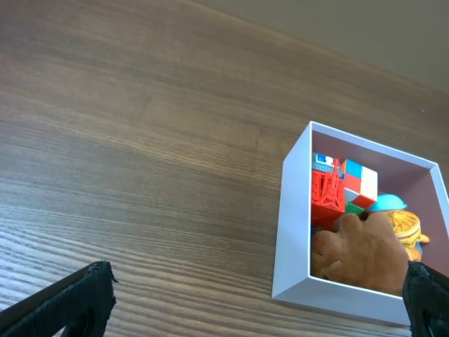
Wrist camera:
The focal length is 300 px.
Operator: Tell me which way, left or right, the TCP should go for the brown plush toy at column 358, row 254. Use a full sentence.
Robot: The brown plush toy at column 358, row 254 lies to the gripper's right.
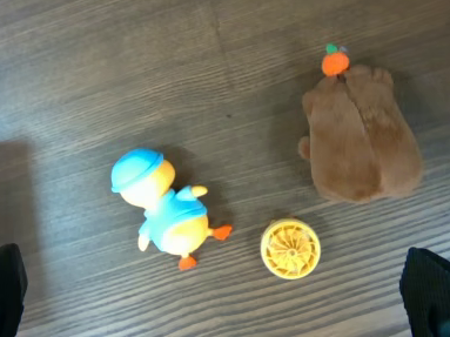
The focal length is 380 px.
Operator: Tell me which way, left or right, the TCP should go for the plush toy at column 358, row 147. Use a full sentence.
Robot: The plush toy at column 358, row 147 lies to the gripper's right.
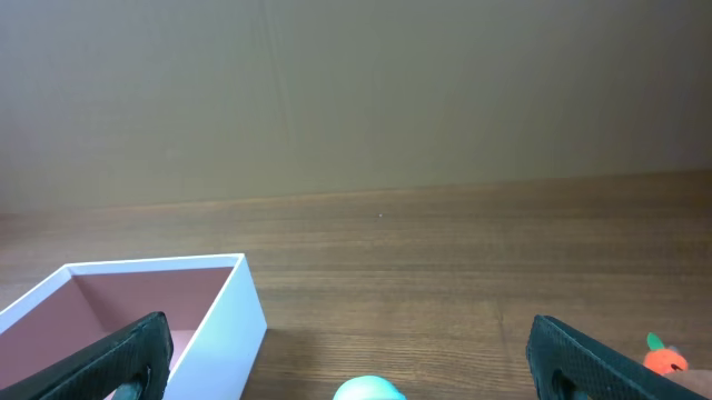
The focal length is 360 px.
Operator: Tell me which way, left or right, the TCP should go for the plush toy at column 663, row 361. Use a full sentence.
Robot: The plush toy at column 663, row 361 lies to the gripper's right.
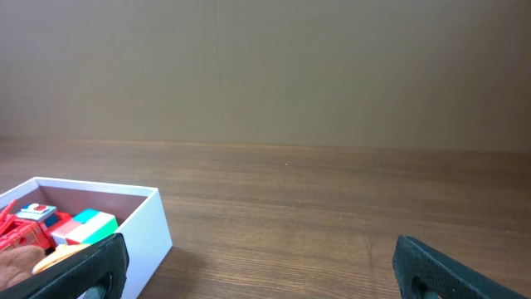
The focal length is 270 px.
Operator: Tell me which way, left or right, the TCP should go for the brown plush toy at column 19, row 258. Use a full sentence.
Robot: The brown plush toy at column 19, row 258 lies to the gripper's left.
